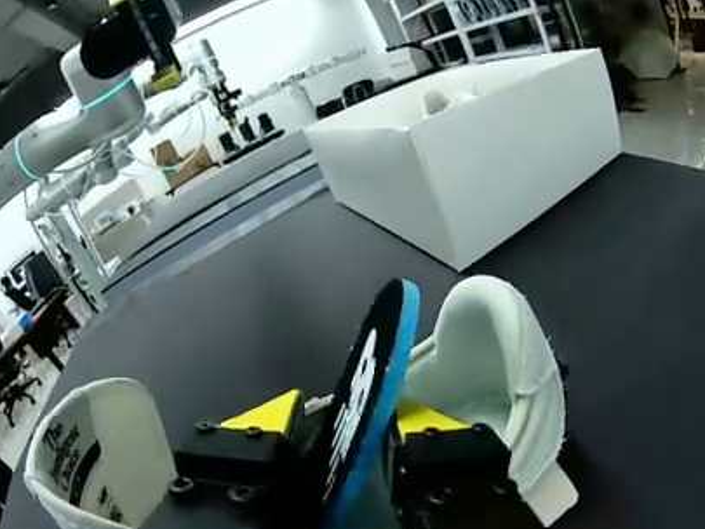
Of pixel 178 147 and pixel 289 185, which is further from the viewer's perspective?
pixel 178 147

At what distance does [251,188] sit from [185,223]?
27.4cm

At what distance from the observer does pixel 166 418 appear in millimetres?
318

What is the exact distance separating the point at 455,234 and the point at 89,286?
2.07 m

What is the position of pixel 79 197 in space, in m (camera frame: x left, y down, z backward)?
(1.357, -0.330, -1.426)

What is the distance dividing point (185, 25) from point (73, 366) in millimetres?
4536

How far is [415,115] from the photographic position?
2.082 feet

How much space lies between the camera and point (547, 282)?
10.49 inches

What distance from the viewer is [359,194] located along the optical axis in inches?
19.31

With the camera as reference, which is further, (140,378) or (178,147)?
(178,147)

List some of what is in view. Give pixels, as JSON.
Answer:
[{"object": "insole", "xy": [369, 373]}, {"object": "shoe", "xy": [509, 355]}]

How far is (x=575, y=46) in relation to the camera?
2.25m

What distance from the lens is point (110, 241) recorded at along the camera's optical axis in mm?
3839

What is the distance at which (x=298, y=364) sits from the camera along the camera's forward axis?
0.32 meters

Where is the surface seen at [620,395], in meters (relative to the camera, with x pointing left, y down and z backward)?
(-0.156, 0.077, -0.161)

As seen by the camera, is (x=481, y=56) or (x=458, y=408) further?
(x=481, y=56)

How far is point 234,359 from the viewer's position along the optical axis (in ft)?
1.19

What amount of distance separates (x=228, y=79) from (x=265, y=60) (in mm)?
523
